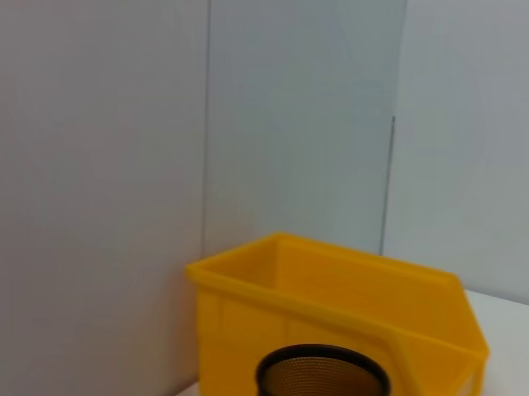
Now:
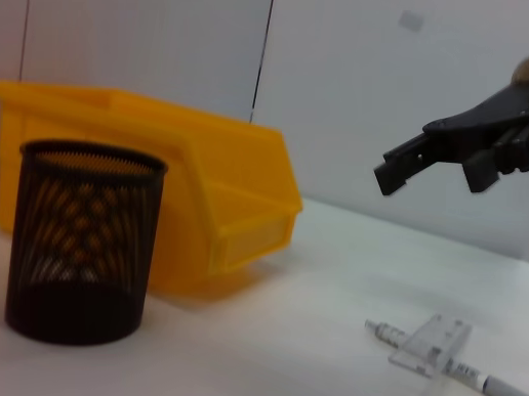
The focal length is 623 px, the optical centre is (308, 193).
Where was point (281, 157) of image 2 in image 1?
[461, 300]
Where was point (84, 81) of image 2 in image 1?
[252, 229]
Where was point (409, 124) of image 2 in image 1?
out of view
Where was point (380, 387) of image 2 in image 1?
out of view
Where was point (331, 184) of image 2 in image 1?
[478, 269]
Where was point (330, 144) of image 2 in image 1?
[473, 229]
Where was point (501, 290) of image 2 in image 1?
out of view
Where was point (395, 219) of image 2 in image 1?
out of view
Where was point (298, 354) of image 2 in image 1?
out of view
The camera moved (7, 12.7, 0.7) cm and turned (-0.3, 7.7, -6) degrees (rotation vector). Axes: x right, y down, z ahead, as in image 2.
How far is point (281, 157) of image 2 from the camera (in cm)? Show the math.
Match in image 1: (461, 300)
Lens distortion: small
Without the rotation = (461, 300) rotated by (0.3, -7.7, 6) degrees = (363, 305)
Shift in y = 305 - 157 = 148 px
Pixels from centre = 305 - 193 = 112 px
Depth = (focal length * move down - pixels from centre * move ahead) / shift = (623 * 12.7 - 112 * 0.7) / 148 = (7912.1 - 78.4) / 148 = 7833.7 / 148 = 52.9 cm
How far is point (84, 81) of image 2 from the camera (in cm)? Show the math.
Match in image 1: (252, 229)
Lens distortion: small
Without the rotation = (252, 229) rotated by (0.3, -7.7, 6) degrees = (163, 216)
Shift in y = 216 - 81 = 135 px
Pixels from centre = 216 - 193 = 23 px
Depth = (focal length * move down - pixels from centre * move ahead) / shift = (623 * 12.7 - 23 * 0.7) / 135 = (7912.1 - 16.1) / 135 = 7896 / 135 = 58.5 cm
